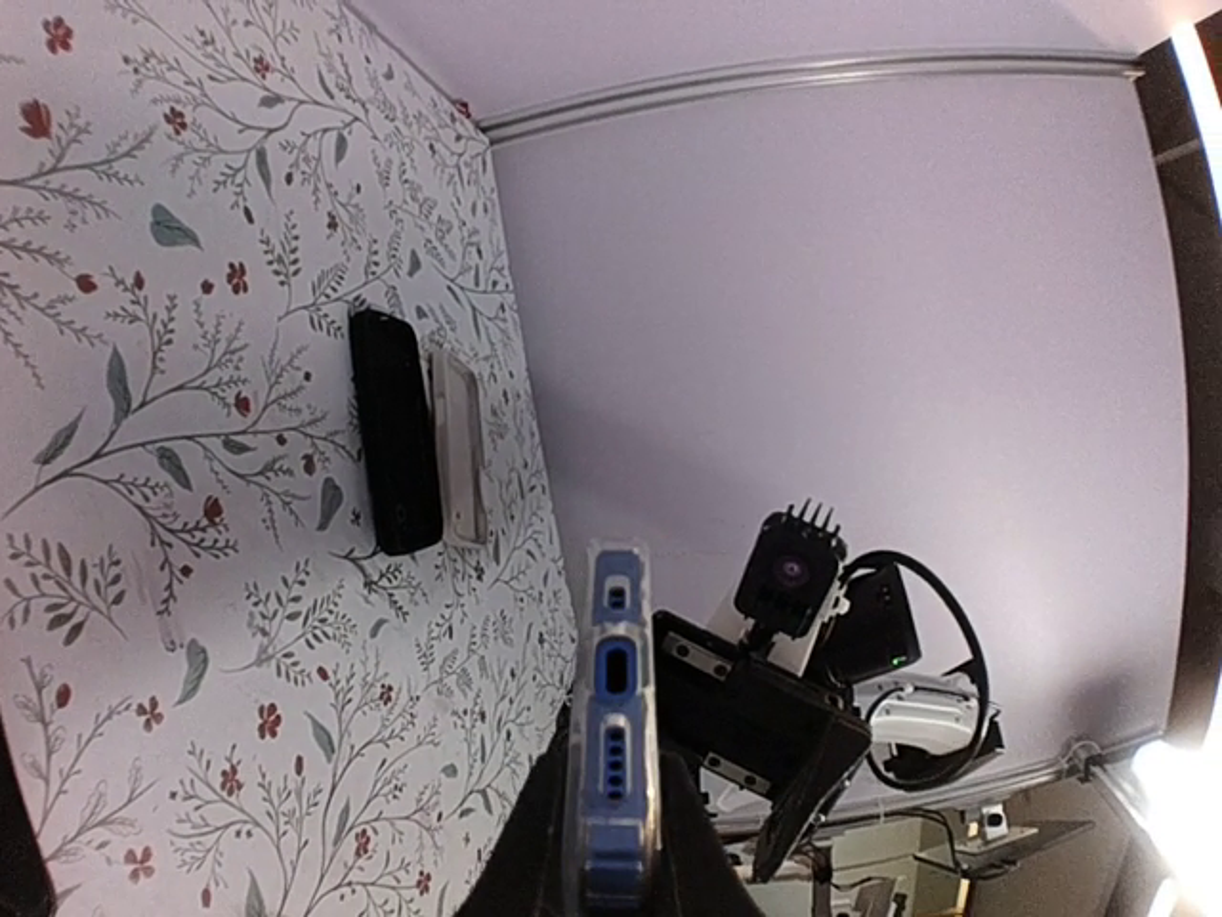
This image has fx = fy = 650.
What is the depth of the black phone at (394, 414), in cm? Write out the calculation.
True span ≈ 15.2 cm
Edge pixels: (381, 311), (413, 551)
Apparent span = sqrt((413 - 381)^2 + (551 - 311)^2) = 242 px
Distance from the camera = focal length * true span / apparent span = 650 * 15.2 / 242 = 40.8 cm
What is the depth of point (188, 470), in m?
0.222
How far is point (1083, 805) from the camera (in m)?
0.701
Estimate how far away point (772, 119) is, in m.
0.721
